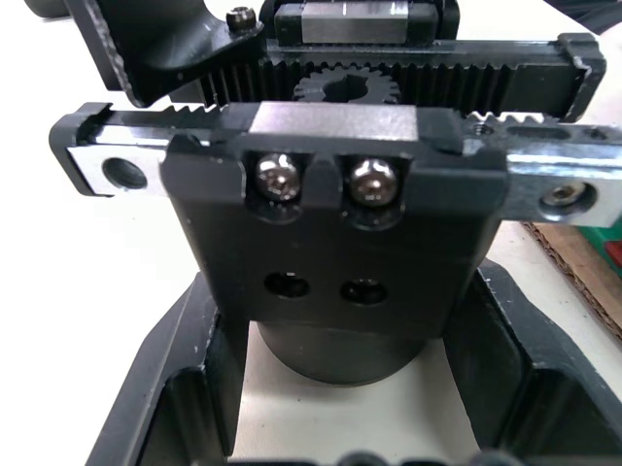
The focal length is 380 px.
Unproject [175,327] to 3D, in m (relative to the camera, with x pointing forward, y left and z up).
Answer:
(0.064, 0.022, -0.016)

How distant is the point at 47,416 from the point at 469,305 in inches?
3.72

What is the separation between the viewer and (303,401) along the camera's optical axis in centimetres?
8.6

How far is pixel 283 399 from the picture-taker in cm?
8.7

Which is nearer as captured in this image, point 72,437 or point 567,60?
point 567,60

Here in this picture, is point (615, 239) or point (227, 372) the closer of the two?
point (227, 372)

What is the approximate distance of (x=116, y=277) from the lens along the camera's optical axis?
0.111 m

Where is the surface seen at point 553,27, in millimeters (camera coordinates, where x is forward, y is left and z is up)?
(208, -136, 112)

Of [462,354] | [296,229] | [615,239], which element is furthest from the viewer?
[615,239]

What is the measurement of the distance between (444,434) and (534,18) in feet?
0.778

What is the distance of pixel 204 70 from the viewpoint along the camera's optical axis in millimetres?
60

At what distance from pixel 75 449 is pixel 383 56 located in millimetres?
99

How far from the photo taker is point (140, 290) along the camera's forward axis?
10.7 cm

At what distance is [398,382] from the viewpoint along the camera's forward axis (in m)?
0.088

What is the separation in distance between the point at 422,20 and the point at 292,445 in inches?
3.36

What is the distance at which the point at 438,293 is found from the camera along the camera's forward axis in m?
0.052

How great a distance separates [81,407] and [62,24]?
281 millimetres

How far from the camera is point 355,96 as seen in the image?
60 mm

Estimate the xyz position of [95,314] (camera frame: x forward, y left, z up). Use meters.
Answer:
(0.103, 0.058, -0.022)

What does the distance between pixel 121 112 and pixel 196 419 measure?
0.050 meters

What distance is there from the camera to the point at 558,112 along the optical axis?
6.5 cm

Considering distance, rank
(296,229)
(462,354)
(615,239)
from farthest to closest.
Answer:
(615,239)
(462,354)
(296,229)
